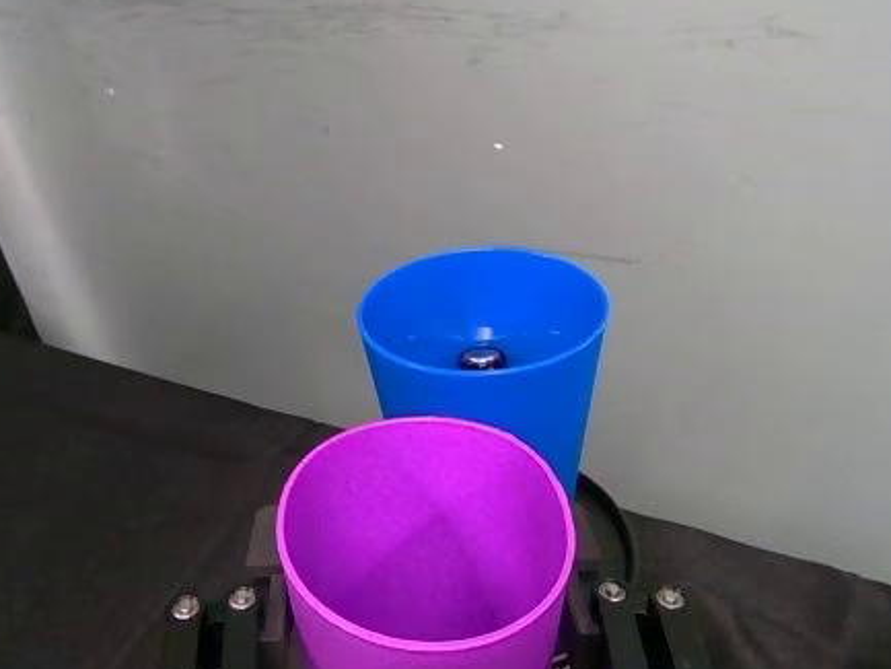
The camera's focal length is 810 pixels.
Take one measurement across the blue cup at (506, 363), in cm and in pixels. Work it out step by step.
Physical size ~ 6.0 cm
Opposite edges: (362, 336), (594, 380)
Size in the image = sqrt((594 - 362)**2 + (380 - 336)**2) = 236 px
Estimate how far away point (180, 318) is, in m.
0.96
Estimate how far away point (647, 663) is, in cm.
12.0
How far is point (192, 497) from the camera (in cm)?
40.5
